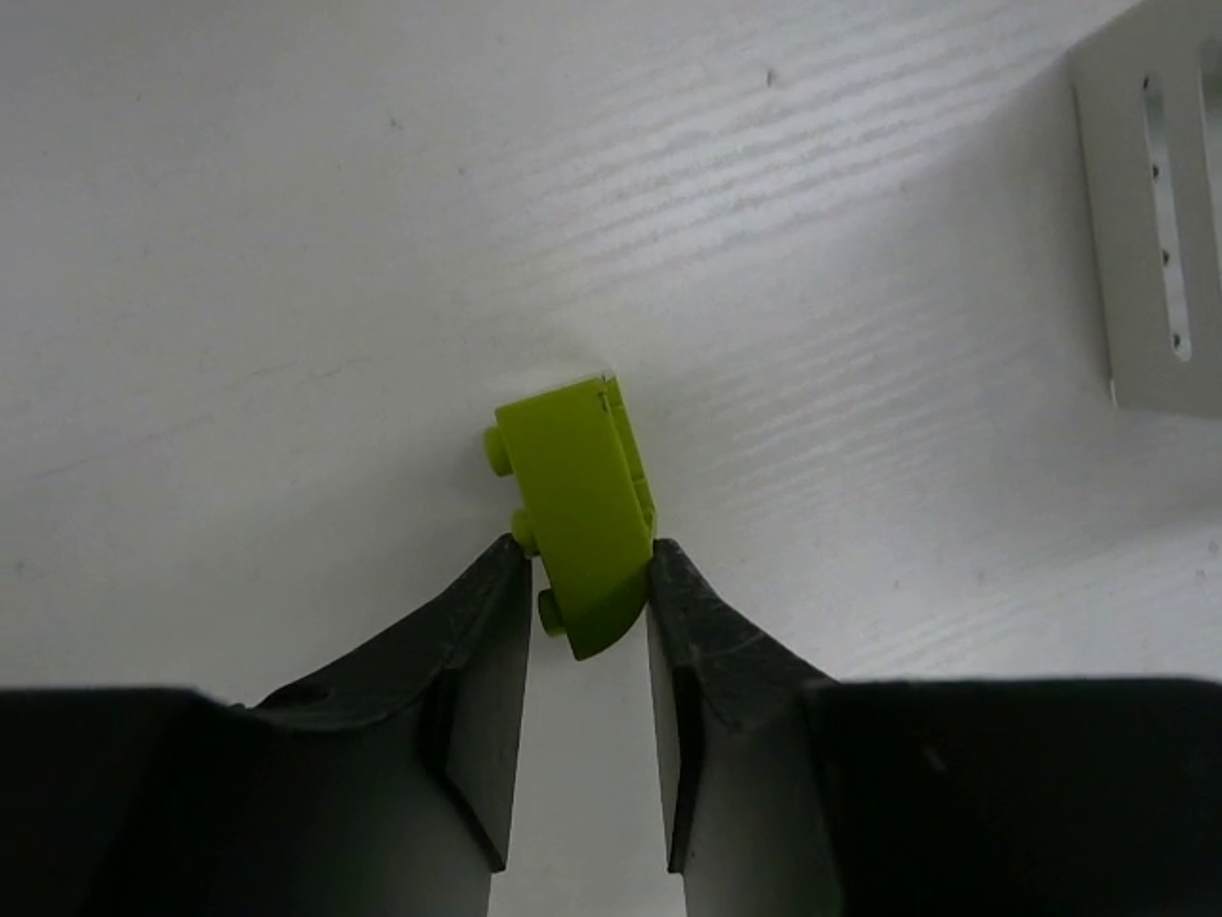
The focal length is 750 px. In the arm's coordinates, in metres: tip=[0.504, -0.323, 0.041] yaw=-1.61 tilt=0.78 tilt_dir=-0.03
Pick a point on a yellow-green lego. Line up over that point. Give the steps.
Yellow-green lego: pixel (566, 440)
Spot straight below the gripper: (587, 550)
Gap right in the image ≈ -0.003 m
Gap up in the image ≈ 0.024 m
Image right, in the arm's axes = (cos(yaw), sin(yaw)) = (cos(-1.61), sin(-1.61)) = (-0.039, -0.999)
Image up, in the arm's axes = (-sin(yaw), cos(yaw)) = (0.999, -0.039)
Move = gap right × image right + gap up × image up = -0.003 × (-0.039, -0.999) + 0.024 × (0.999, -0.039) = (0.024, 0.002) m
Goal = tip + move = (0.504, -0.323) + (0.024, 0.002) = (0.528, -0.321) m
Distance to move = √(0.024² + 0.002²) = 0.024 m
Lined up to begin with (within 0.02 m)? 0.024 ≥ 0.02, so no
